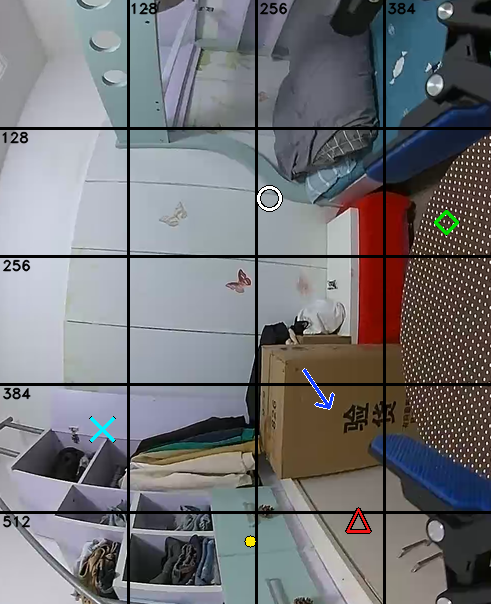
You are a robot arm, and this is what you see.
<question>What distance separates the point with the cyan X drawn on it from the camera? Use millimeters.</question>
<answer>Around 1472 millimeters</answer>
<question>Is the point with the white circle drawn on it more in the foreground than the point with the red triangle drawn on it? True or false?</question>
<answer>False</answer>
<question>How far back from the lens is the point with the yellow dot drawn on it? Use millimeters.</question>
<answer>Around 742 millimeters</answer>
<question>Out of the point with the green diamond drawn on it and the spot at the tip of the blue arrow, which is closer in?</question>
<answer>The point with the green diamond drawn on it</answer>
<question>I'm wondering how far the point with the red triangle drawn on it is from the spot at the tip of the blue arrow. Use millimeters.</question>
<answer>Around 400 millimeters</answer>
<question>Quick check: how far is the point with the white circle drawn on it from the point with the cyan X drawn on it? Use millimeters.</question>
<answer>Around 1596 millimeters</answer>
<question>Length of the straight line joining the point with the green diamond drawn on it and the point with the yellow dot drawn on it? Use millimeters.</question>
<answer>Around 986 millimeters</answer>
